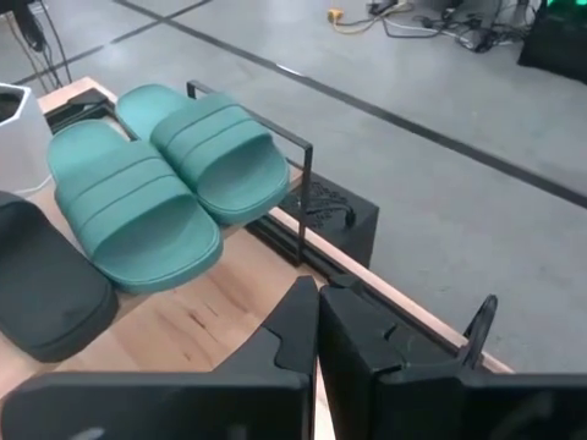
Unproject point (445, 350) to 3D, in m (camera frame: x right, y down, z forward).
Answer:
(0.156, 0.133, 0.410)

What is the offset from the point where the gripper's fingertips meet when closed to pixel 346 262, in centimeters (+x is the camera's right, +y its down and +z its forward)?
(5.9, 3.2, 38.2)

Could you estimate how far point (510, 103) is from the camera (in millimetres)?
2213

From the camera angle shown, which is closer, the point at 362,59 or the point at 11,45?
the point at 362,59

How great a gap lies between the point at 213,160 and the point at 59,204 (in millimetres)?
133

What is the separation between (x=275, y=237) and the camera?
525 millimetres

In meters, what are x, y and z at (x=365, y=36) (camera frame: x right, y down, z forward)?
(0.499, -1.291, 2.812)

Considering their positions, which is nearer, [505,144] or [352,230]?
[352,230]

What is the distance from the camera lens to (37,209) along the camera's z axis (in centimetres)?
31.4

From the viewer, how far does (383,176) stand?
1875 millimetres

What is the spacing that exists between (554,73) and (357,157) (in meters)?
1.408

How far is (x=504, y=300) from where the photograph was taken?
4.676 ft

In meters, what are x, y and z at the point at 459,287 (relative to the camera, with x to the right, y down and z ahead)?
(0.603, 0.248, 1.467)

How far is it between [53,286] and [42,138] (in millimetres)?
387

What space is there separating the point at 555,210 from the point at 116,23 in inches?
130.02

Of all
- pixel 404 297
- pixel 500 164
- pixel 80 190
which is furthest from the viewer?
pixel 500 164

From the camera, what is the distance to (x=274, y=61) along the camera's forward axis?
2.650 meters

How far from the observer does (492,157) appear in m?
1.928

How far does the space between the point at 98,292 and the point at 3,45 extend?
3597 millimetres

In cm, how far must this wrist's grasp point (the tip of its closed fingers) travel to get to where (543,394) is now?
7.5

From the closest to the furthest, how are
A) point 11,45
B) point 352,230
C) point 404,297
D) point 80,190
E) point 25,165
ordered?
1. point 80,190
2. point 404,297
3. point 25,165
4. point 352,230
5. point 11,45

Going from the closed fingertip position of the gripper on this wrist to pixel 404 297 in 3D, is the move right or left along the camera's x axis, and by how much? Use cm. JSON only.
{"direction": "right", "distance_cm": 12.0}

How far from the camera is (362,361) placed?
6.6cm

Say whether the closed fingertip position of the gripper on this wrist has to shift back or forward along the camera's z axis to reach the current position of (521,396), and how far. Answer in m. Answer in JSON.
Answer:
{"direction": "back", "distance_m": 0.073}

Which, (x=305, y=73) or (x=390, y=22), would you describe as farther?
(x=390, y=22)

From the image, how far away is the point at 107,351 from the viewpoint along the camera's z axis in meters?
0.441

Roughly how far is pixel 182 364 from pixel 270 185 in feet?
0.742
